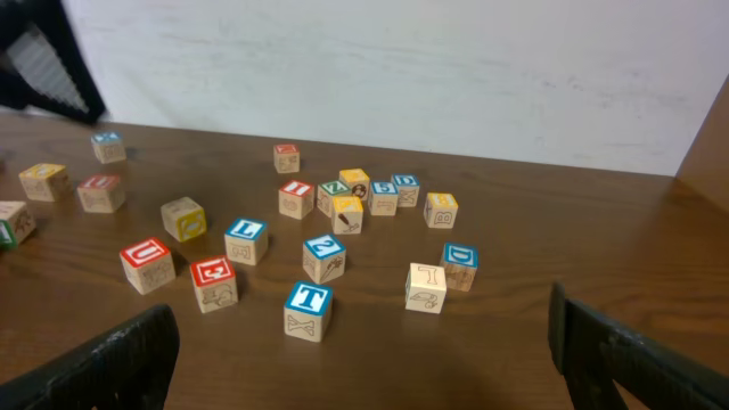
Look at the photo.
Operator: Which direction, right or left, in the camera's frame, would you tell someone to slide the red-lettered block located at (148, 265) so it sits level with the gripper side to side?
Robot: Right.
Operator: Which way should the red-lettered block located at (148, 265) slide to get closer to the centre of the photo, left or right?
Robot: Right.
